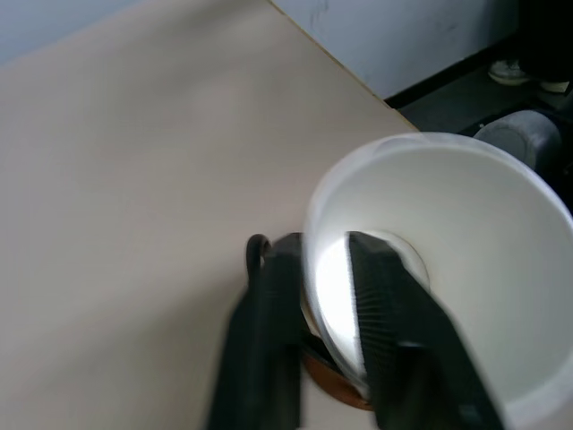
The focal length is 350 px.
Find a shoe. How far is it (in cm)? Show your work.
Pixel: (506, 72)
Edges: (489, 73), (525, 73)
Size in the image = 525 - 489 = 36 px
Real size: about 10.8 cm
Depth = focal length * real size / size in the image = 350 * 10.8 / 36 = 105.0 cm
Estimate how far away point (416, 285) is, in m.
0.071
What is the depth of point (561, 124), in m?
0.364
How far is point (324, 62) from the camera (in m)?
0.365
